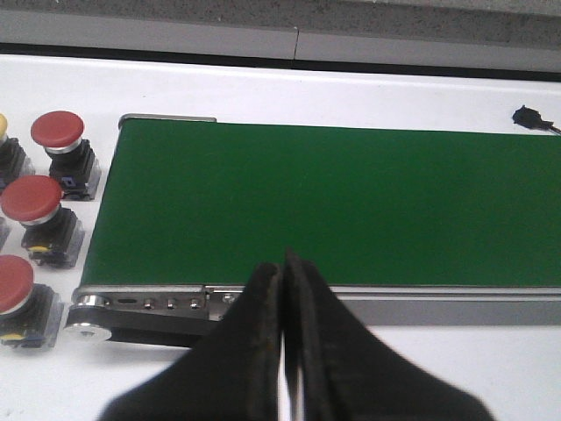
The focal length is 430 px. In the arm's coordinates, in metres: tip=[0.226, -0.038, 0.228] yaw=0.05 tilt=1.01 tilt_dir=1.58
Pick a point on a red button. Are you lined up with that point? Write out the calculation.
Red button: pixel (57, 129)
Spot straight below the gripper: below the image
Offset right in the image: about -0.161 m
Offset up in the image: about 0.201 m
Image right, in the arm's axes = (cos(yaw), sin(yaw)) = (cos(0.05), sin(0.05)) = (0.999, 0.050)
Image up, in the arm's axes = (-sin(yaw), cos(yaw)) = (-0.050, 0.999)
Move = offset right * image right + offset up * image up = -0.161 * (0.999, 0.050) + 0.201 * (-0.050, 0.999) = (-0.171, 0.193) m
Goal = tip + move = (0.226, -0.038) + (-0.171, 0.193) = (0.055, 0.155) m
Distance to move = sqrt((-0.171)^2 + 0.193^2) = 0.258 m
Lined up (within 0.02 m)? 0.258 >= 0.02, so no
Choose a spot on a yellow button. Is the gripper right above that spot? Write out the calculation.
Yellow button: pixel (3, 118)
Spot straight below the gripper: below the image
Offset right in the image: about -0.206 m
Offset up in the image: about 0.210 m
Image right, in the arm's axes = (cos(yaw), sin(yaw)) = (cos(0.05), sin(0.05)) = (0.999, 0.050)
Image up, in the arm's axes = (-sin(yaw), cos(yaw)) = (-0.050, 0.999)
Move = offset right * image right + offset up * image up = -0.206 * (0.999, 0.050) + 0.210 * (-0.050, 0.999) = (-0.216, 0.199) m
Goal = tip + move = (0.226, -0.038) + (-0.216, 0.199) = (0.010, 0.161) m
Distance to move = sqrt((-0.216)^2 + 0.199^2) = 0.294 m
Lined up (within 0.02 m)? 0.294 >= 0.02, so no
